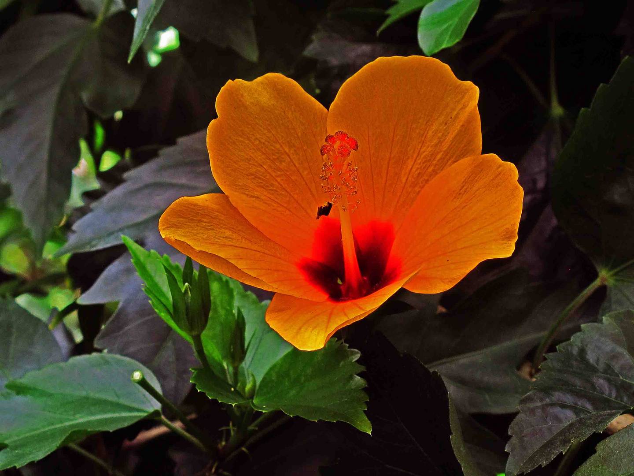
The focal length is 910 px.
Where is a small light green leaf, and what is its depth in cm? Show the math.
Location: (316, 386)
Opposite edges: (260, 382), (362, 388)
Size in pixels = √((362 − 260)² + (388 − 382)²) = 102 px
Actual size ≈ 3.4 cm
Depth = focal length × actual size / size in pixels = 910 × 3.4 / 102 = 30.3 cm
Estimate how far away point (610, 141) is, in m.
0.336
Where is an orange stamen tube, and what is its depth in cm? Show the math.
Location: (339, 197)
Opposite edges: (335, 133), (354, 295)
Size in pixels = √((354 − 335)² + (295 − 133)²) = 163 px
Actual size ≈ 5.8 cm
Depth = focal length × actual size / size in pixels = 910 × 5.8 / 163 = 32.4 cm
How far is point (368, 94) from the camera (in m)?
0.309
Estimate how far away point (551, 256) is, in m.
0.381
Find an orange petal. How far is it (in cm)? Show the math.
Location: (270, 155)
Opposite edges: (253, 80), (294, 249)
Size in pixels = √((294 − 253)² + (249 − 80)²) = 174 px
Actual size ≈ 6.0 cm
Depth = focal length × actual size / size in pixels = 910 × 6.0 / 174 = 31.4 cm
